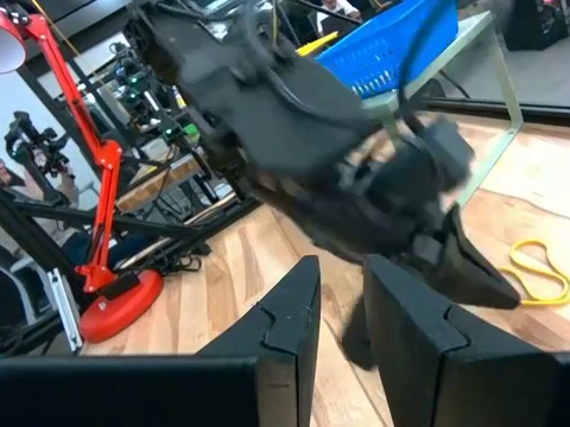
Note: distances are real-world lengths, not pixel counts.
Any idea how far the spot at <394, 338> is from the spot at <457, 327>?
0.7 inches or so.
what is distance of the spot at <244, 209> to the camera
I'd say 33.3 inches.
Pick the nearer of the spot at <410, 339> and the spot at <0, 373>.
The spot at <0, 373> is closer to the camera.
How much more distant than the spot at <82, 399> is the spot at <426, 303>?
1.6 inches farther.
